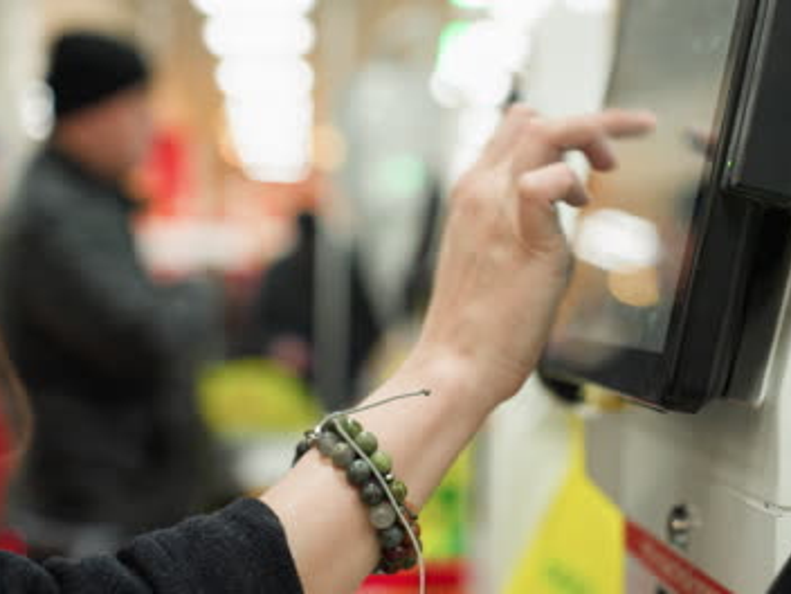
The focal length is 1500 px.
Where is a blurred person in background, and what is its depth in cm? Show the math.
Position in the image: (97, 320)
Edge pixels: (79, 32), (111, 545)
Apparent size = √((111 - 79)² + (545 - 32)²) = 514 px
Actual size ≈ 92.0 cm
Distance = focal length · actual size / apparent size = 1500 · 92.0 / 514 = 268.5 cm
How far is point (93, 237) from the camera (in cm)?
262.3
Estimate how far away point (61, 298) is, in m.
2.60
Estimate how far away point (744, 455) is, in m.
1.18
